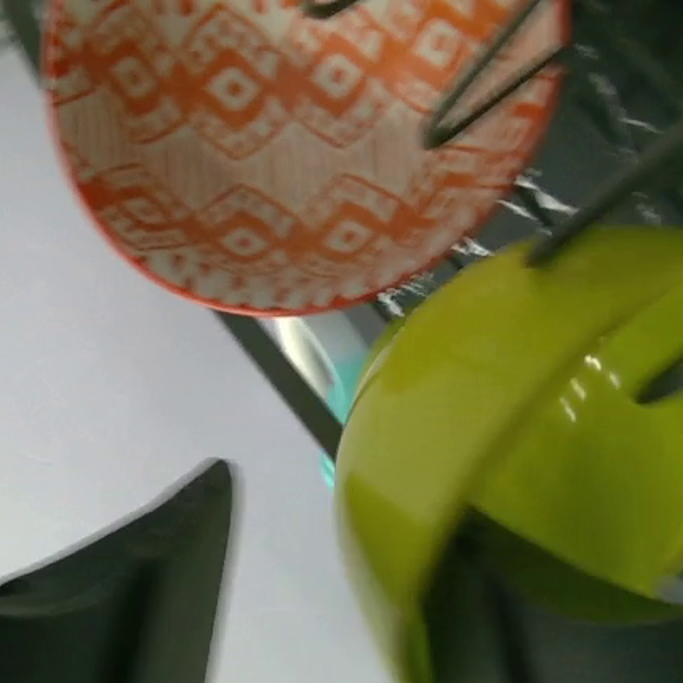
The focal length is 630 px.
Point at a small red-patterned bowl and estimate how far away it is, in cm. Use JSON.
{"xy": [237, 136], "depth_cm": 17.8}
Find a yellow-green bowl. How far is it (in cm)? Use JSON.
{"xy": [496, 407], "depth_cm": 9.3}
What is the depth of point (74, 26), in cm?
14.7
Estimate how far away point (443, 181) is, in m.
0.159
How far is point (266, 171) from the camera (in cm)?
17.9
